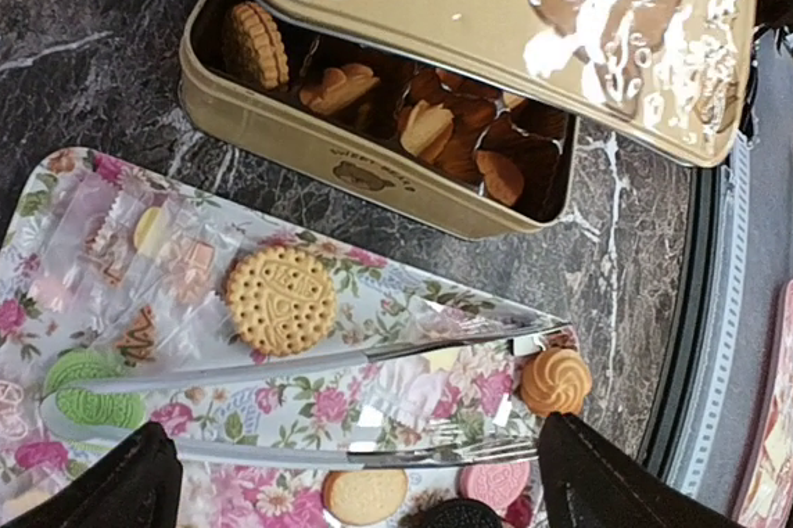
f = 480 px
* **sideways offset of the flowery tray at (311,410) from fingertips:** left 0.8 inches
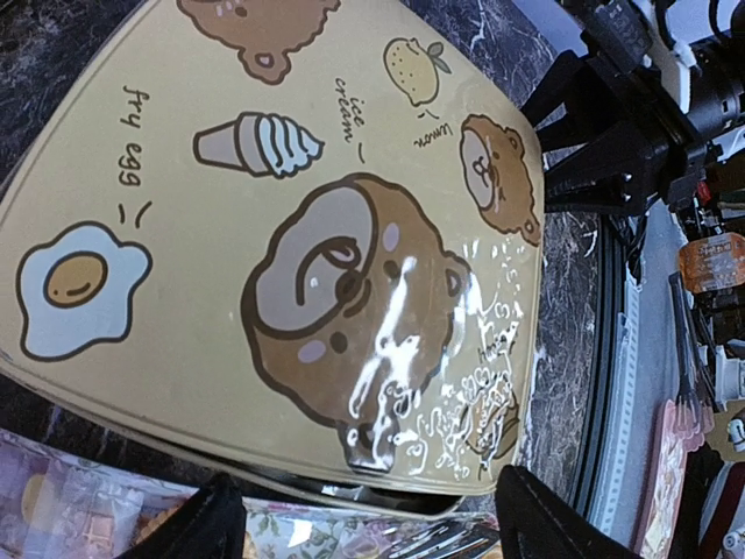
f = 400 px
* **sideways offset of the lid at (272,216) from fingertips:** left 1.1 inches
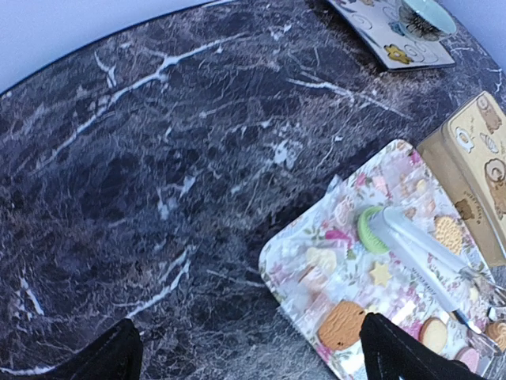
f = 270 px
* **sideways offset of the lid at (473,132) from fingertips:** right 10.1 inches
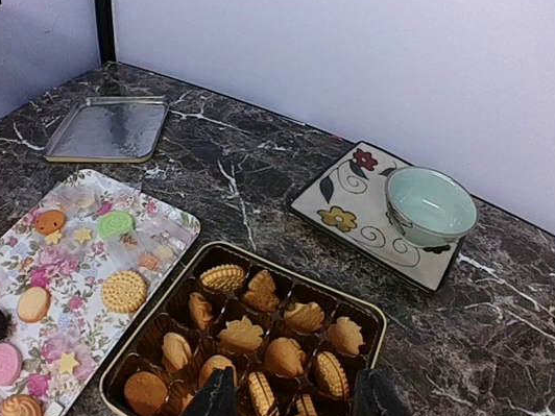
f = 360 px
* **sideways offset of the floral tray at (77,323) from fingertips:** left 8.4 inches
